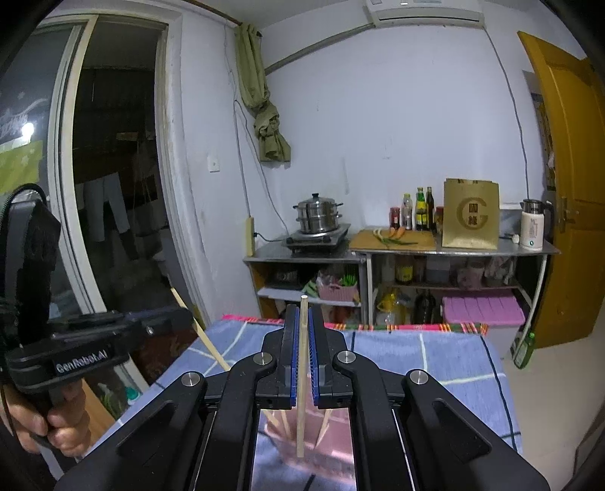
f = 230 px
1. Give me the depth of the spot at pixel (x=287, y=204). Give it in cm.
173.5 centimetres
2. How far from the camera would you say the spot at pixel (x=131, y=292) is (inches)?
109.4 inches
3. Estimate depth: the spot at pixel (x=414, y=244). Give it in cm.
103.7 centimetres
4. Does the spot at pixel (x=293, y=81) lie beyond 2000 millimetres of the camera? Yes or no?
No
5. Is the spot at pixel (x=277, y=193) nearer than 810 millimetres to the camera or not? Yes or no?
No
